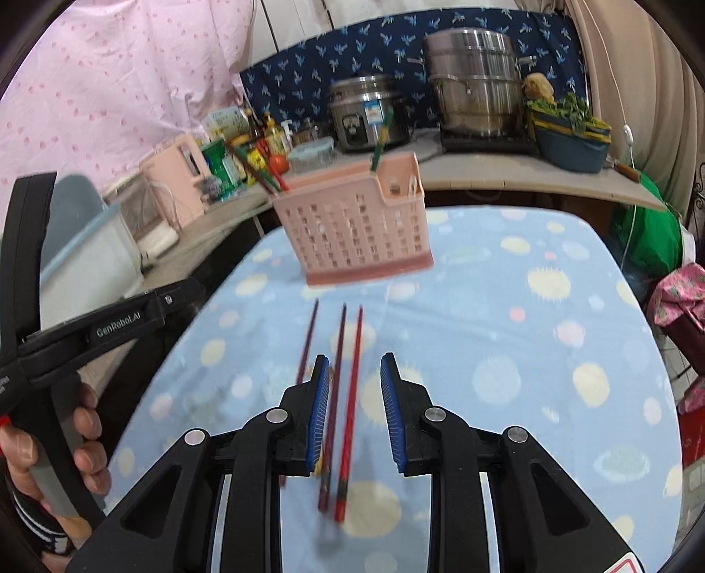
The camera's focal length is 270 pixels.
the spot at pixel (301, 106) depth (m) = 1.001
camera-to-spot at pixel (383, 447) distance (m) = 0.207
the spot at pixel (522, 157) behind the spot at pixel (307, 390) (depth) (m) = 0.477
